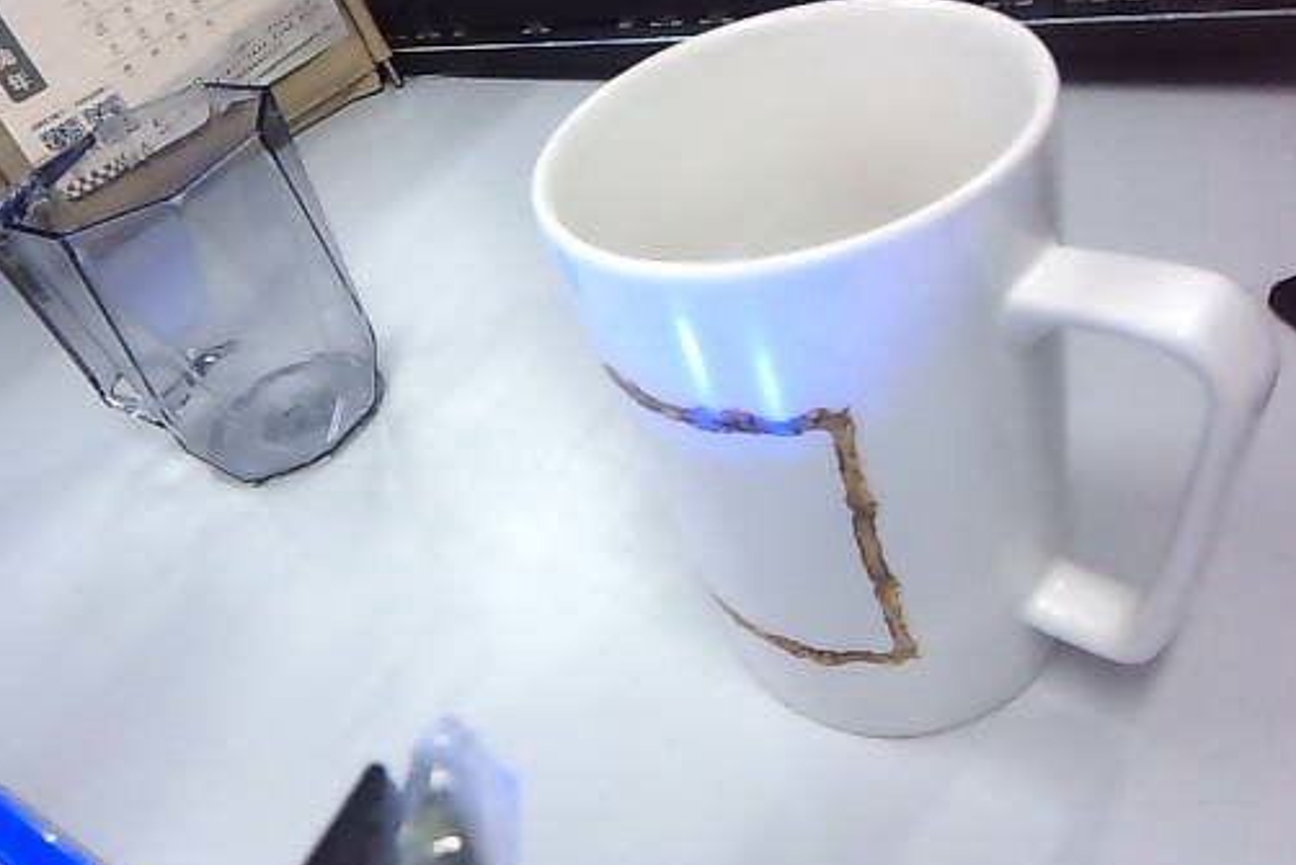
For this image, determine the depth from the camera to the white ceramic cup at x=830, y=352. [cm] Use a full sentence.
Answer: In this image, the depth of the white ceramic cup at x=830, y=352 is roughly 16.7 cm.
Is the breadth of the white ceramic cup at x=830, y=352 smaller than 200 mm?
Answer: Yes
